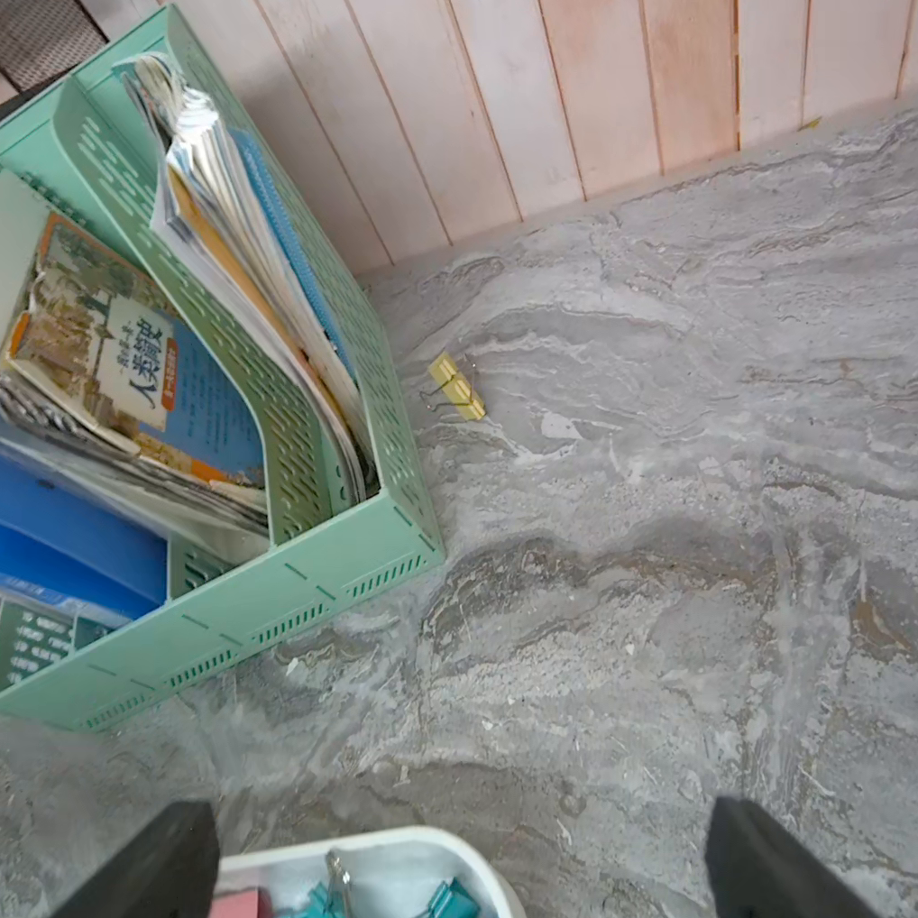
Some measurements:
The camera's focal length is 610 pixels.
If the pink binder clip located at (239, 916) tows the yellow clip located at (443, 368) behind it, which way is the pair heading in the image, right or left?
left
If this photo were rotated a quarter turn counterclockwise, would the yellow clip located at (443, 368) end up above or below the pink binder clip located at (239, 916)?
above
